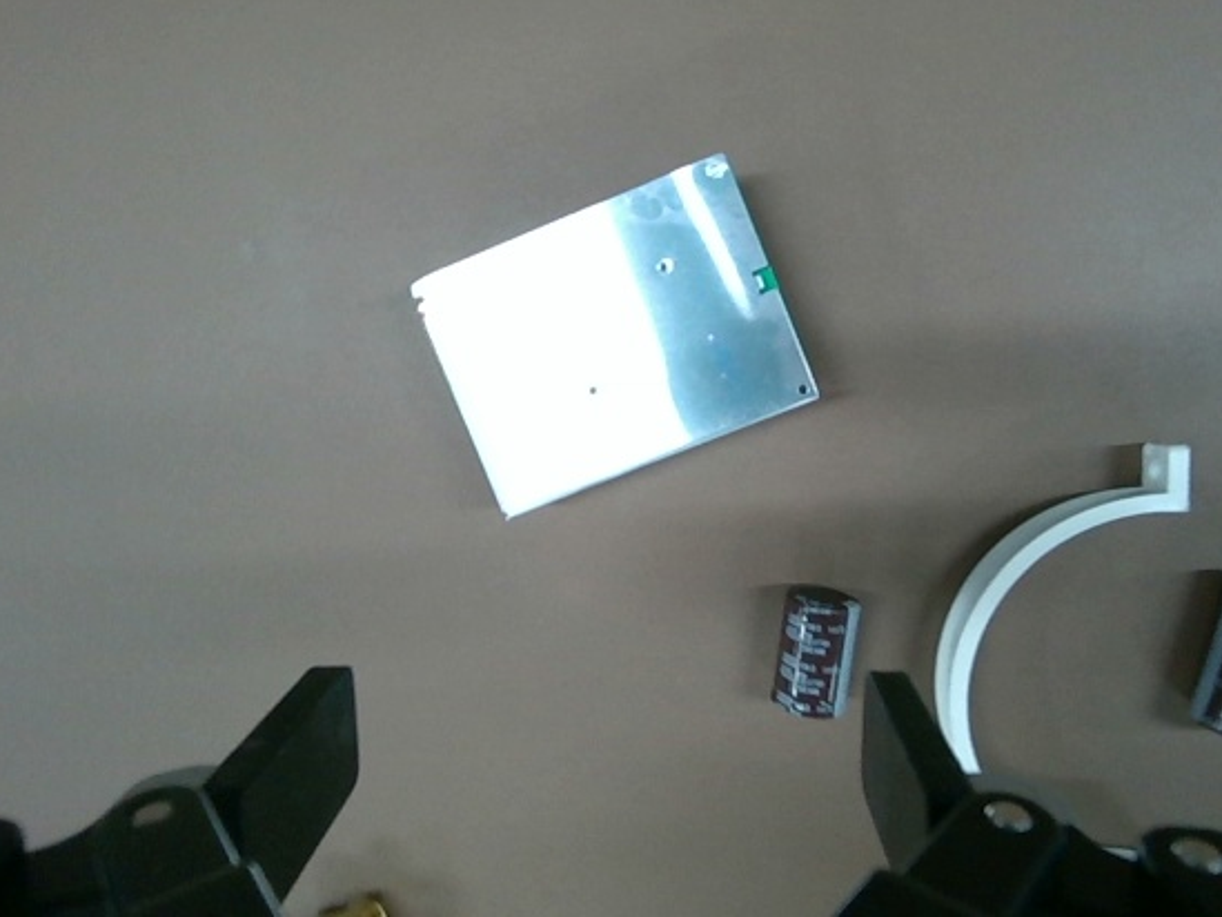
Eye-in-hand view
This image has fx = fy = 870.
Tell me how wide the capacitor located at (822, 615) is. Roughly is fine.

3 cm.

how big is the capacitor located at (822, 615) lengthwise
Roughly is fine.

5 cm.

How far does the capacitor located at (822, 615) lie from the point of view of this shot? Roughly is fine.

34 cm.

